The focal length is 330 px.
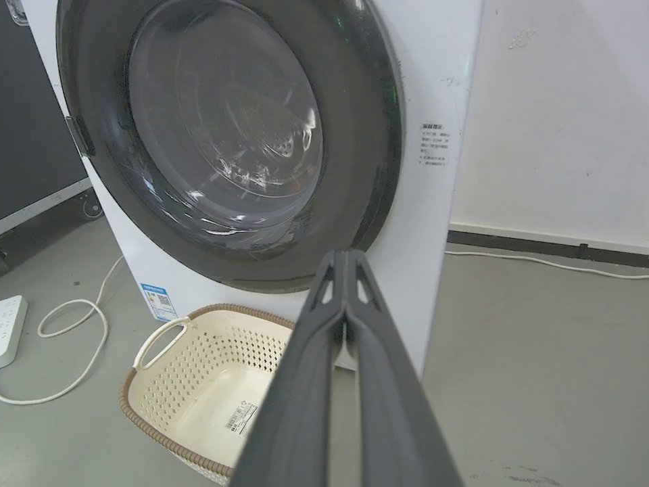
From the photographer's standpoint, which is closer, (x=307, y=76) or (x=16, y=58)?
(x=307, y=76)

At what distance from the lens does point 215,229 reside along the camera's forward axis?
535 mm

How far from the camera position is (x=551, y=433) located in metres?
0.544

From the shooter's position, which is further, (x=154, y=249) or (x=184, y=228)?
(x=154, y=249)

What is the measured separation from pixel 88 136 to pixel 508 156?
2.959ft

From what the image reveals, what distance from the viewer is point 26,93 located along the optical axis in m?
0.976

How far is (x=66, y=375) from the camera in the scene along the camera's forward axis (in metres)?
0.717

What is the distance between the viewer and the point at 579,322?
73.4cm

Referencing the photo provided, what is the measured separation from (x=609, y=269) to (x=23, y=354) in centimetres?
151.2

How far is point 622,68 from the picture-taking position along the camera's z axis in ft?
2.172

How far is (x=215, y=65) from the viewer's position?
0.436m

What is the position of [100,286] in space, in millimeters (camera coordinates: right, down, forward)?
(-653, 125, 974)

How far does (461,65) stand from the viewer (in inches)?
12.36

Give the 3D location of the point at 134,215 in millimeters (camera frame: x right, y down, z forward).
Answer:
(-316, -47, 558)

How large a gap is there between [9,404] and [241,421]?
498 mm

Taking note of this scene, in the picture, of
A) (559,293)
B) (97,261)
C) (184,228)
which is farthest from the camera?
(97,261)

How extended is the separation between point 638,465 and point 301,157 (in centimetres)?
72.0

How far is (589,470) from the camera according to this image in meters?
0.491

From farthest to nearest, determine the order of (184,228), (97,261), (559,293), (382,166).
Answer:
(97,261) > (559,293) > (184,228) > (382,166)

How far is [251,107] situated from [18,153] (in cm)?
98.6

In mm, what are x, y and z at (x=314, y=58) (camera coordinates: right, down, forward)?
(-10, -191, 338)

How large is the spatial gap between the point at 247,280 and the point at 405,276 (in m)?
0.249
